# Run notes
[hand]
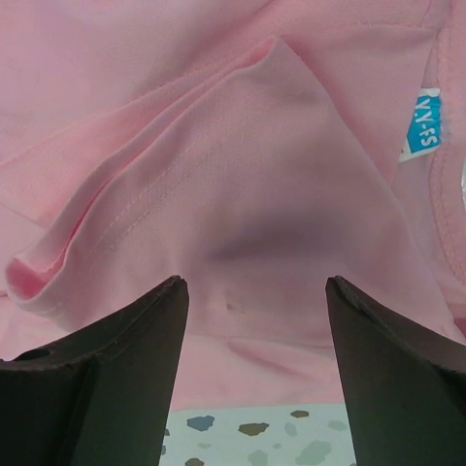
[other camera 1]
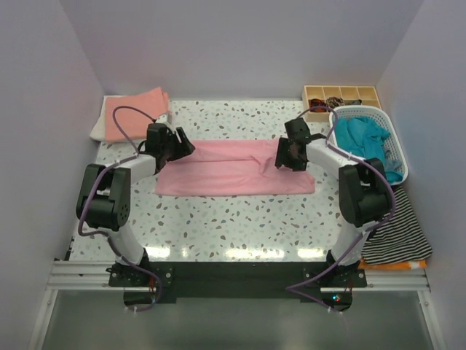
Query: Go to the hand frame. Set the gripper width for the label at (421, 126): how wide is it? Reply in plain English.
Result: The width of the label at (421, 126) is 1.2 centimetres.
